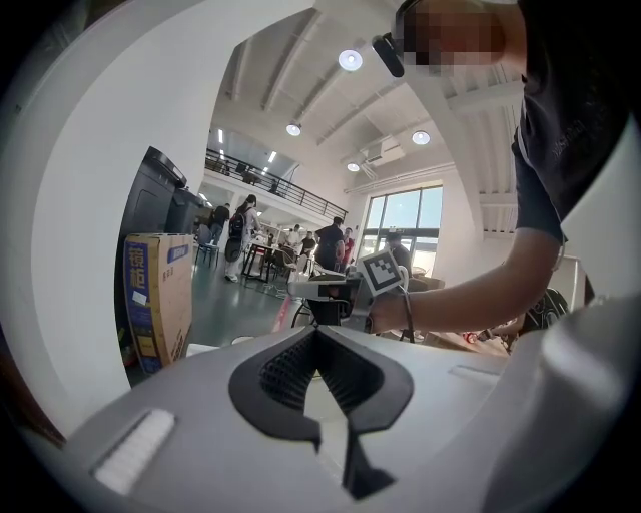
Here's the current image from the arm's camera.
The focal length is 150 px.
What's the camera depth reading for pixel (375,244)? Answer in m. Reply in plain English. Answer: Estimated at 6.26 meters.
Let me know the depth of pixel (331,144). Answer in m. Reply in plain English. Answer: Its depth is about 5.58 meters.
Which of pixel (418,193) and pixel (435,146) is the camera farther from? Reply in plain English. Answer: Pixel (418,193) is farther.
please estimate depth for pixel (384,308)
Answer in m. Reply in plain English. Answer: Pixel (384,308) sits about 0.23 meters away.
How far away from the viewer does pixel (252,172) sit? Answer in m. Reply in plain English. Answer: I'd say 5.26 meters.
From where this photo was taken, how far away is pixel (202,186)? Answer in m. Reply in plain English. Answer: It's 4.56 meters away.
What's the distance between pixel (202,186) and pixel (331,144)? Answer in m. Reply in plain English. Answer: Straight line: 5.39 meters.
